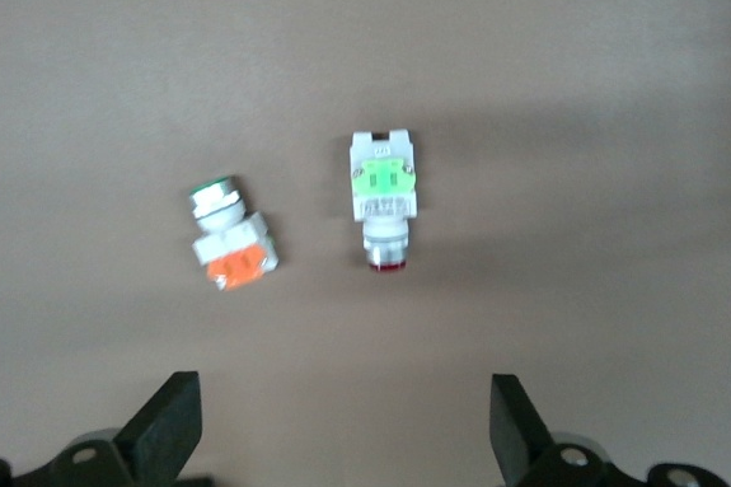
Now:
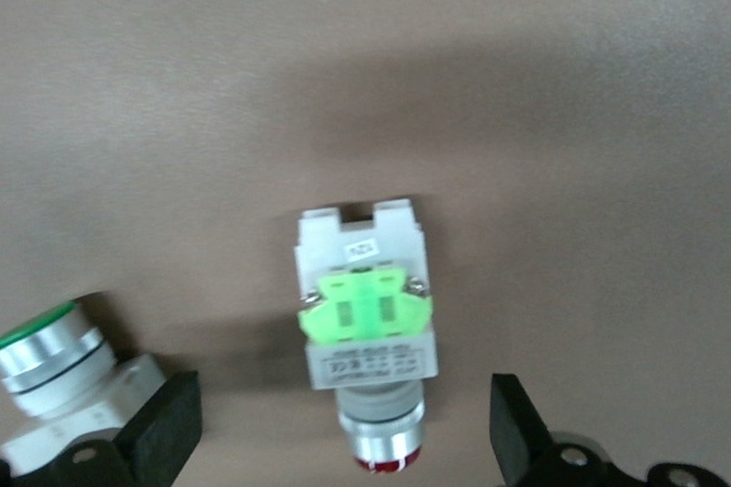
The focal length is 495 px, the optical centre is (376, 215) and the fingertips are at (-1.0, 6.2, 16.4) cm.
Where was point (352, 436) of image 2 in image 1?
[369, 252]
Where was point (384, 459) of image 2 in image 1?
[386, 264]
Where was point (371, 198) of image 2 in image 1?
[388, 129]
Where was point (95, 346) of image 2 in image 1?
[237, 199]
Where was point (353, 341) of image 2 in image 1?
[376, 194]
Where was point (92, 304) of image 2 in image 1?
[235, 178]
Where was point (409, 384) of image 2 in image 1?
[402, 219]
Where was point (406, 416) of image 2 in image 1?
[399, 240]
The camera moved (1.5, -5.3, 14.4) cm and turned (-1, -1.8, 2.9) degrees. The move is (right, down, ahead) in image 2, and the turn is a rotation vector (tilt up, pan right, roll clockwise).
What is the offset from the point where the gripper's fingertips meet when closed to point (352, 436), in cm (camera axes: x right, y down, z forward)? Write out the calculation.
Same point in image 1: (369, 252)
Lens distortion: small
Without the rotation = (369, 252) rotated by (1, 1.8, -2.9) degrees = (386, 243)
Parallax in y = 243 − 436 = -193 px
Pixels from centre = 243 − 215 = 28 px
Depth = (focal length × move down − pixels from centre × move ahead) / parallax = (495 × (-5.3) − 28 × 14.4) / (-193) = (-2623.5 − 403.2) / (-193) = -3026.7 / (-193) = 15.7 cm
Right of the camera = (x − centre x) × depth / focal length = (352 − 376) × 15.7 / 495 = -0.8 cm
Down from the camera = (y − centre y) × depth / focal length = (436 − 215) × 15.7 / 495 = 7.0 cm
From the fingertips = (right, down, depth) − fingertips = (-0.8, 7.0, 15.7) − (-1.0, 6.2, 16.4) = (0.2, 0.8, -0.7) cm
If I closed now, would that point be between the fingertips? yes
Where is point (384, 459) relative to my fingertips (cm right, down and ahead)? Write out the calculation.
Same point in image 1: (386, 264)
Lens distortion: small
Without the rotation = (386, 264) rotated by (1, 1.8, -2.9) degrees = (404, 254)
Parallax in y = 254 − 459 = -205 px
Pixels from centre = 254 − 215 = 39 px
Depth = (focal length × move down − pixels from centre × move ahead) / parallax = (495 × (-5.3) − 39 × 14.4) / (-205) = (-2623.5 − 561.6) / (-205) = -3185.1 / (-205) = 15.5 cm
Right of the camera = (x − centre x) × depth / focal length = (384 − 376) × 15.5 / 495 = 0.3 cm
Down from the camera = (y − centre y) × depth / focal length = (459 − 215) × 15.5 / 495 = 7.6 cm
From the fingertips = (right, down, depth) − fingertips = (0.3, 7.6, 15.5) − (-1.0, 6.2, 16.4) = (1.3, 1.4, -0.9) cm
If I closed now, would that point be between the fingertips? maybe
